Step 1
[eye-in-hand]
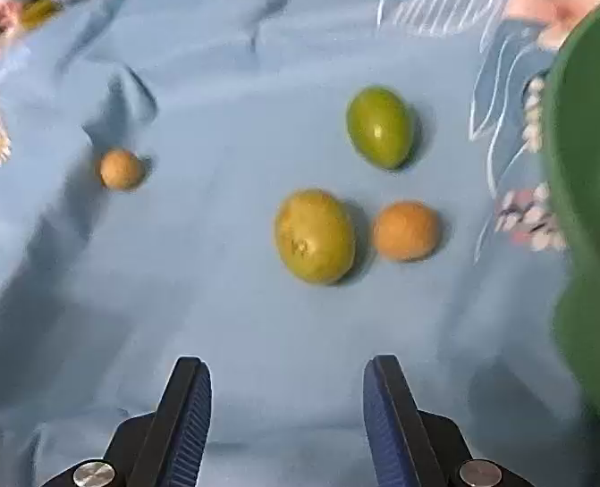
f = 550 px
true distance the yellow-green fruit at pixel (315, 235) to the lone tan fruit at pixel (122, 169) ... 164 mm
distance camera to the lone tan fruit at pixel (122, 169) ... 333 mm
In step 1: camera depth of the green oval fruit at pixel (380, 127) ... 257 mm
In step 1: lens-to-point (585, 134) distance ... 175 mm
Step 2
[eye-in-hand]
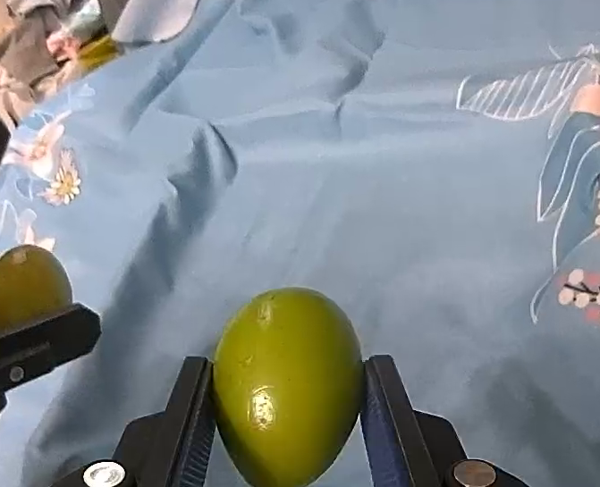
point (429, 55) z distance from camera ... 429 mm
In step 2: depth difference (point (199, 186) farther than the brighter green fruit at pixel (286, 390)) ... 292 mm
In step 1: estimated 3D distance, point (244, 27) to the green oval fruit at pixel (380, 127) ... 154 mm
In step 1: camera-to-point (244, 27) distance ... 354 mm
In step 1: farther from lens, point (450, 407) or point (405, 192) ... Point (405, 192)
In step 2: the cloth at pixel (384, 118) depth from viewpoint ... 371 mm
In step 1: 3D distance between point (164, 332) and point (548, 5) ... 268 mm
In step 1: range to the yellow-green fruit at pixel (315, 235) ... 226 mm
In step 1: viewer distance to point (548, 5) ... 262 mm
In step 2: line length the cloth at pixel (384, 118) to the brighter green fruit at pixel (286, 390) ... 295 mm
